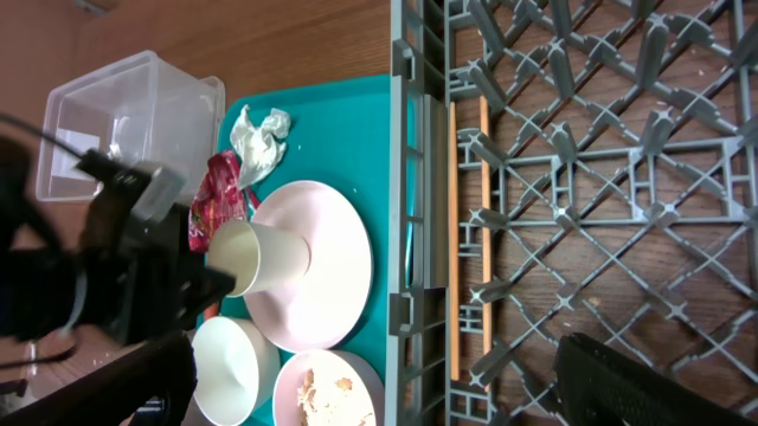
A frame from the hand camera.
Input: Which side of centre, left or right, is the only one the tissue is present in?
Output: left
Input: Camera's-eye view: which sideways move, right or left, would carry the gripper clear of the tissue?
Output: right
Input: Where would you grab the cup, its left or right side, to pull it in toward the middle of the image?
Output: right
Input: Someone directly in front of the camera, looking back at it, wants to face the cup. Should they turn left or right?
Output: right
